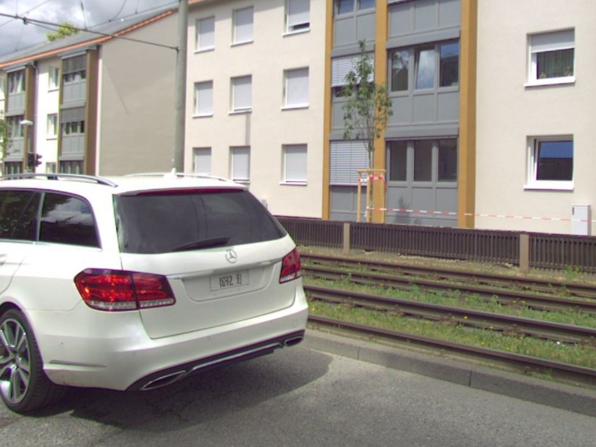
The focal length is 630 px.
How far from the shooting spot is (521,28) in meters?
16.3

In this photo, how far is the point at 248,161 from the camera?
24.4 m

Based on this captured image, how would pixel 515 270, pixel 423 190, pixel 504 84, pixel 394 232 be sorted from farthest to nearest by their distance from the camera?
1. pixel 423 190
2. pixel 504 84
3. pixel 394 232
4. pixel 515 270

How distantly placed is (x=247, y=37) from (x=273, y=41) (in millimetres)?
1694

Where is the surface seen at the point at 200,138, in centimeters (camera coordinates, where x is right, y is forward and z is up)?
(-397, 2609, 340)

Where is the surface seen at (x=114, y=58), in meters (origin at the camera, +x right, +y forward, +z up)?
(-9.26, 31.89, 8.10)

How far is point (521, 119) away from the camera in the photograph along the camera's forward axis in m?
16.5

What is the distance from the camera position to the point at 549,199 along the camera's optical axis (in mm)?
16038

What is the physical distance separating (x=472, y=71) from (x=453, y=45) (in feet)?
6.83

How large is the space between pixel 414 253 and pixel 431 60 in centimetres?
927

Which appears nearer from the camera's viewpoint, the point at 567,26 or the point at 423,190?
the point at 567,26

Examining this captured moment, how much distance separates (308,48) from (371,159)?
22.6 feet

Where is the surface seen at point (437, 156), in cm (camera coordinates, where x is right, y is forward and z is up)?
(401, 1786, 185)

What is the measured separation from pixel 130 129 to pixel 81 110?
8.40ft

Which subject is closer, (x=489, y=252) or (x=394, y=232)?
(x=489, y=252)

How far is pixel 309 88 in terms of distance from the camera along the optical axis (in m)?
21.8

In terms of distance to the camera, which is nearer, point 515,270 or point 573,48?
point 515,270

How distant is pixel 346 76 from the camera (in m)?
16.8

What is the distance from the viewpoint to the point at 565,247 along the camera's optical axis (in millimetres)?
10357

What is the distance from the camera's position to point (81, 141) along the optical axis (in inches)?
1273

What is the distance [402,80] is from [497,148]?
4.04m

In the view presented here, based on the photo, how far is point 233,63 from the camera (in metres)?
24.5

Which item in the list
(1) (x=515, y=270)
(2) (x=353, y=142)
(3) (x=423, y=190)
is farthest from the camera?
(2) (x=353, y=142)
